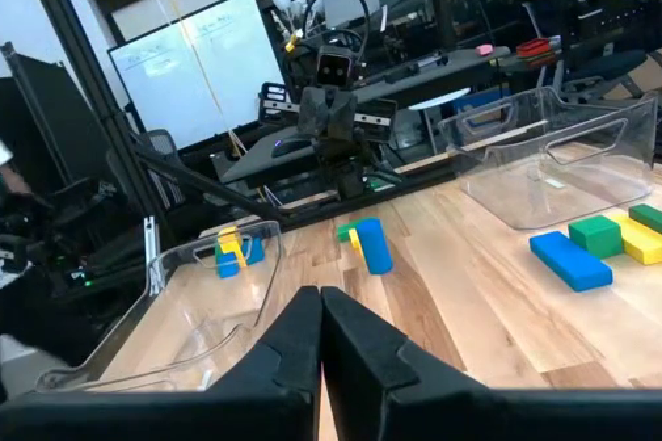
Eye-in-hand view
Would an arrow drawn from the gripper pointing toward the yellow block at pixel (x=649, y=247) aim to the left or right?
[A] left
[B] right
B
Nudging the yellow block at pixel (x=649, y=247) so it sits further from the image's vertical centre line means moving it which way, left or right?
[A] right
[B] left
A
